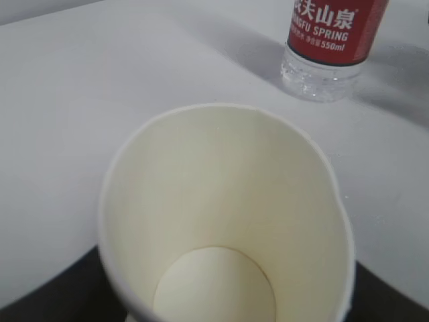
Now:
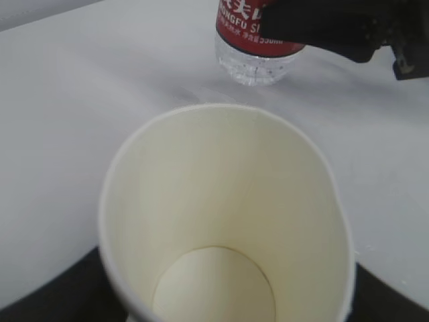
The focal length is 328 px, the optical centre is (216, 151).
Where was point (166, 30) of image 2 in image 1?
[218, 21]
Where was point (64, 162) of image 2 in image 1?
[114, 124]
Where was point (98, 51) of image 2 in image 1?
[152, 34]
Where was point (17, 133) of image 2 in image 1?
[71, 95]
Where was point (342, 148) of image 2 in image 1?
[403, 138]
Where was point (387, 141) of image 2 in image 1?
out of view
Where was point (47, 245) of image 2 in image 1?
[93, 195]
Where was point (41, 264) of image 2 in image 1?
[85, 211]
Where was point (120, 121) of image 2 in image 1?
[170, 94]
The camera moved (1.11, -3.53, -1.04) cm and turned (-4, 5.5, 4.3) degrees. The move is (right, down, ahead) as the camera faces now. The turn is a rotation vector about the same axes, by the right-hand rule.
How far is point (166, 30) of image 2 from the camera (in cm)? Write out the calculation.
Same point in image 1: (218, 21)
Lens distortion: small
Corrected for the turn = (218, 21) rotated by (4, -5.5, -4.3) degrees = (175, -6)
Shift in y = -6 − 30 = -36 px
Pixels from centre = -6 − 151 = -157 px
Depth = (focal length × move down − pixels from centre × move ahead) / shift = (328 × (-3.53) − (-157) × (-1.04)) / (-36) = (-1157.84 − 163.28) / (-36) = -1321.12 / (-36) = 36.7 cm
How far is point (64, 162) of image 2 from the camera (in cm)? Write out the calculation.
Same point in image 1: (114, 124)
Lens distortion: small
Corrected for the turn = (114, 124) rotated by (4, -5.5, -4.3) degrees = (75, 109)
Shift in y = 109 − 162 = -53 px
Pixels from centre = 109 − 151 = -42 px
Depth = (focal length × move down − pixels from centre × move ahead) / shift = (328 × (-3.53) − (-42) × (-1.04)) / (-53) = (-1157.84 − 43.68) / (-53) = -1201.52 / (-53) = 22.7 cm
